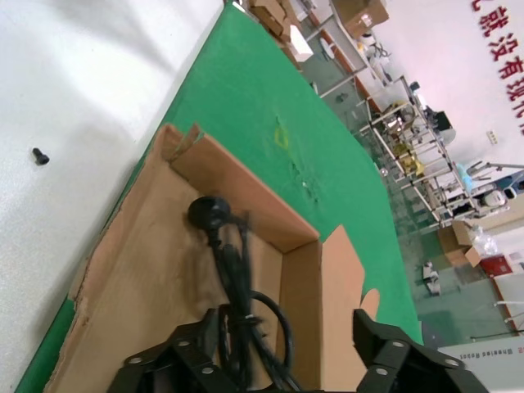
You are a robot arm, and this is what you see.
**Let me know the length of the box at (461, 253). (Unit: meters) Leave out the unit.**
0.60

